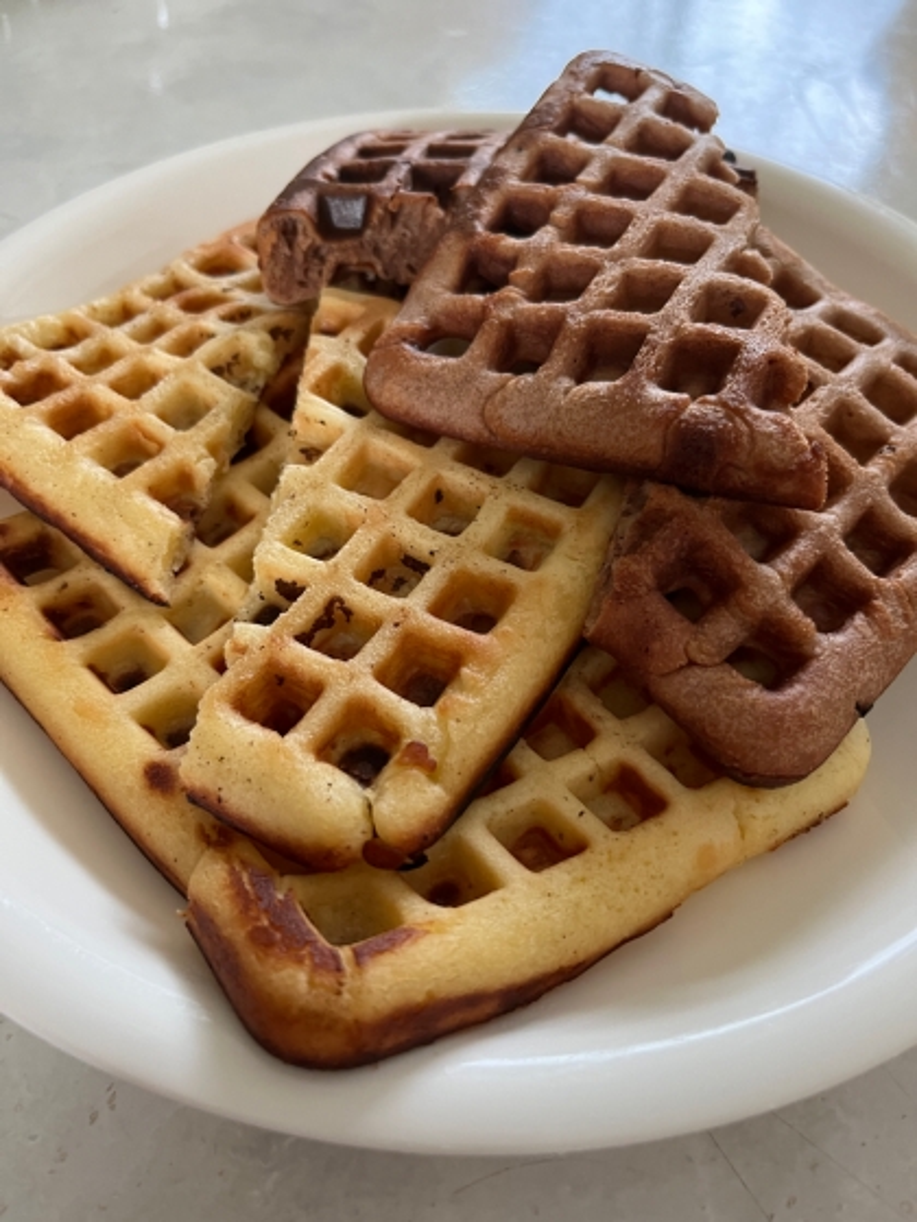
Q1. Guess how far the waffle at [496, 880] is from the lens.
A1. ~0.291 m

